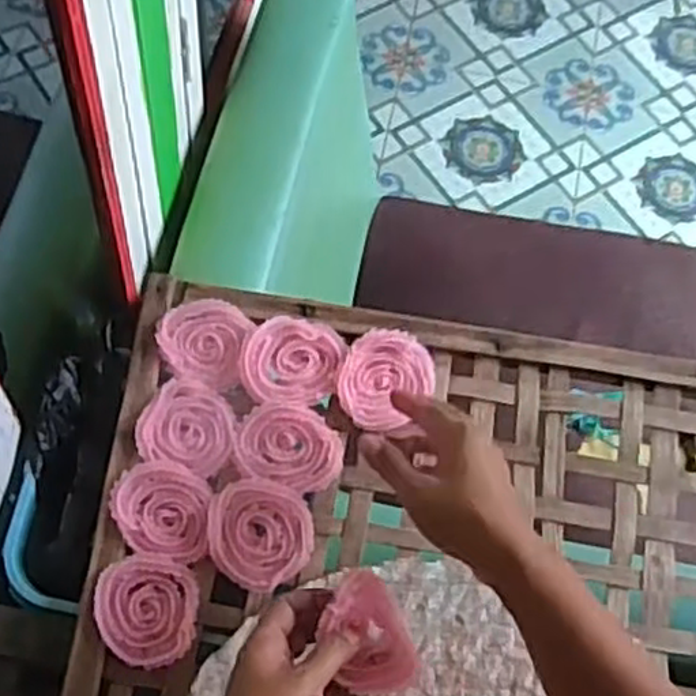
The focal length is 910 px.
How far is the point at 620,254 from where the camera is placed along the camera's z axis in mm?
1522

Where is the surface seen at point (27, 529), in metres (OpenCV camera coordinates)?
(-0.249, 0.140, 0.673)

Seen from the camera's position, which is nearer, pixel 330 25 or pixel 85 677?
pixel 85 677

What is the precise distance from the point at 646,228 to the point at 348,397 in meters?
1.52

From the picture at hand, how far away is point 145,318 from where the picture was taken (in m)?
0.72

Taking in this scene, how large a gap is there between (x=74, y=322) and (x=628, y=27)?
1.88 m

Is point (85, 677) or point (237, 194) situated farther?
point (237, 194)

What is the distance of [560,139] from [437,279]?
944 millimetres

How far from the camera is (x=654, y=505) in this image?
710mm

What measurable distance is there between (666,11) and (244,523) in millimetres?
2166

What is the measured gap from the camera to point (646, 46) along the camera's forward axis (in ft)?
7.81

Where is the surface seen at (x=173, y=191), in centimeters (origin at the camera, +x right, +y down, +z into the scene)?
(-20.1, -17.2, 106.4)

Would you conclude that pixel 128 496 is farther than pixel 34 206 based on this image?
No

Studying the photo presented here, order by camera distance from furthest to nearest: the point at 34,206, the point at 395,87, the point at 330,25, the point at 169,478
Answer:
1. the point at 395,87
2. the point at 330,25
3. the point at 34,206
4. the point at 169,478

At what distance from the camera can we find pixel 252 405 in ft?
2.29

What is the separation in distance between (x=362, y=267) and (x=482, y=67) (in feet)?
3.30

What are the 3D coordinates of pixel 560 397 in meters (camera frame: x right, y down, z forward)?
(0.163, 0.042, 0.729)

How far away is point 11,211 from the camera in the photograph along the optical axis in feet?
3.06

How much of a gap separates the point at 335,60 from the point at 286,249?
12.07 inches

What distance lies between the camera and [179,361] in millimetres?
705

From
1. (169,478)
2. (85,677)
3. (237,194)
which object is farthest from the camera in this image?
(237,194)

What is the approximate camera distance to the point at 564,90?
7.453ft

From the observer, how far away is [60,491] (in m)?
0.68
